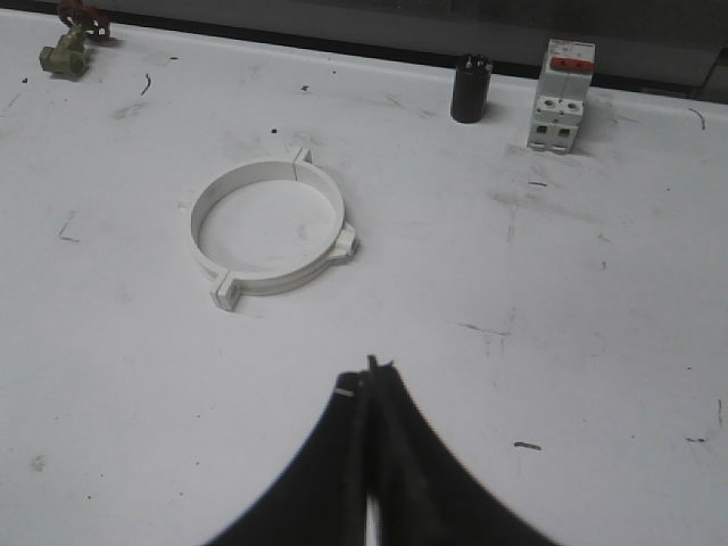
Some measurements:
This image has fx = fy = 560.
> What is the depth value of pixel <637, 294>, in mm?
391mm
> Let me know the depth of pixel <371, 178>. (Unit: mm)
468mm
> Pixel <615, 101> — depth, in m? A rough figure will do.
0.51m
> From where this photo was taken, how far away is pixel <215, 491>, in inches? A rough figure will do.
13in
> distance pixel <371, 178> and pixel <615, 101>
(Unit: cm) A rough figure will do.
24cm
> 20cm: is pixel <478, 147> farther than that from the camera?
yes
